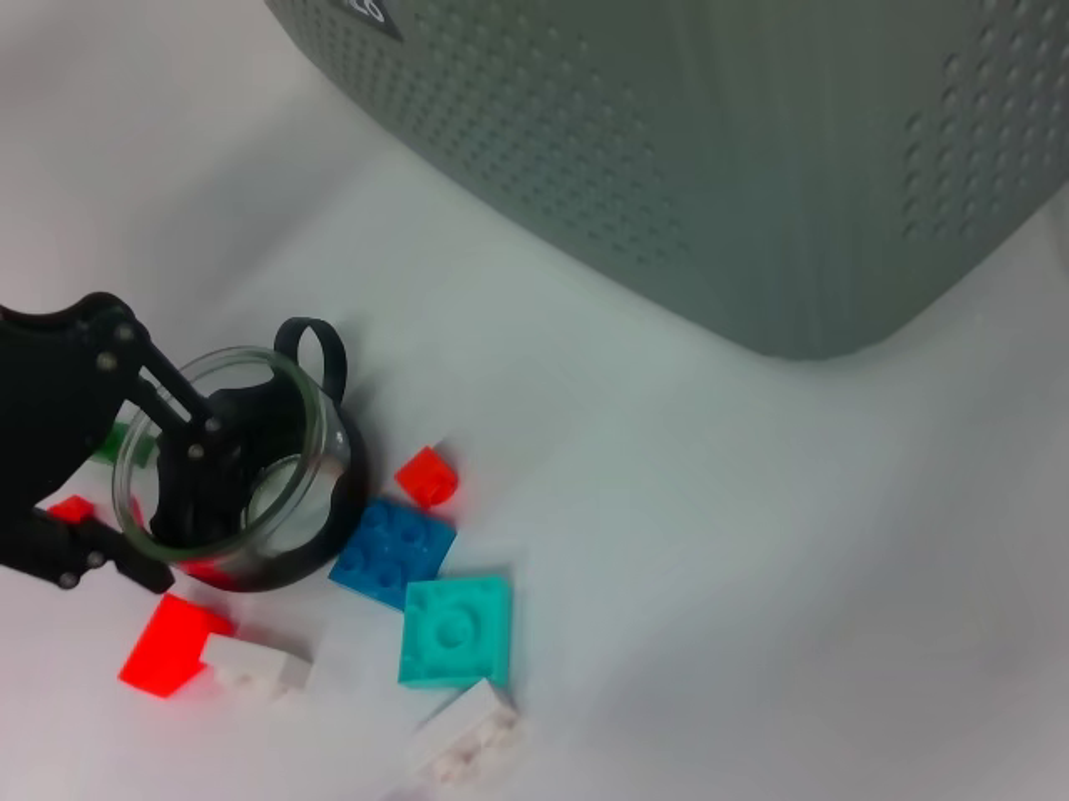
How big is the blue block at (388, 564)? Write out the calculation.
Actual size ≈ 3.0 cm
Edges: (372, 596), (415, 511)
Size in pixels = √((415 - 372)² + (596 - 511)²) = 95 px
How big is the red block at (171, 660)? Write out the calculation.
Actual size ≈ 3.1 cm
Edges: (154, 692), (201, 608)
Size in pixels = √((201 - 154)² + (692 - 608)²) = 96 px
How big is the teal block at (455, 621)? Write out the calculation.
Actual size ≈ 3.2 cm
Edges: (455, 579), (455, 686)
Size in pixels = 686 - 579 = 107 px
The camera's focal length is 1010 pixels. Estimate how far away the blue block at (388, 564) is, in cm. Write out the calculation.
Depth = focal length · actual size / size in pixels = 1010 · 3.0 / 95 = 31.9 cm
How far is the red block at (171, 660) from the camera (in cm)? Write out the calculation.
Depth = focal length · actual size / size in pixels = 1010 · 3.1 / 96 = 32.6 cm
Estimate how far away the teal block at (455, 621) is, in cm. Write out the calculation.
Depth = focal length · actual size / size in pixels = 1010 · 3.2 / 107 = 30.2 cm
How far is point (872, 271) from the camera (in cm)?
26.9
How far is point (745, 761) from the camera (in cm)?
27.4
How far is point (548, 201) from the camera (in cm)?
32.3
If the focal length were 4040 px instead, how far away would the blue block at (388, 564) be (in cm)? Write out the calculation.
Depth = focal length · actual size / size in pixels = 4040 · 3.0 / 95 = 127.6 cm
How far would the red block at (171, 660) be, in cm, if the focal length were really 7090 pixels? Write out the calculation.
Depth = focal length · actual size / size in pixels = 7090 · 3.1 / 96 = 228.9 cm
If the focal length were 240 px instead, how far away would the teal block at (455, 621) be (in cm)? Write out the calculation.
Depth = focal length · actual size / size in pixels = 240 · 3.2 / 107 = 7.2 cm
